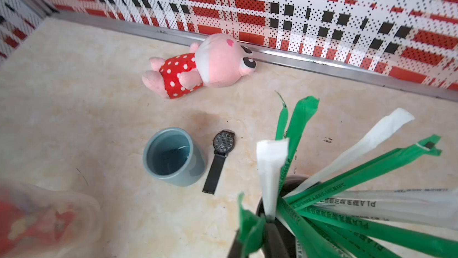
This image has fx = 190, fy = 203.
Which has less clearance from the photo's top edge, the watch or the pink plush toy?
The pink plush toy
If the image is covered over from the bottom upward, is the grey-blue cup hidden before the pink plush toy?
Yes
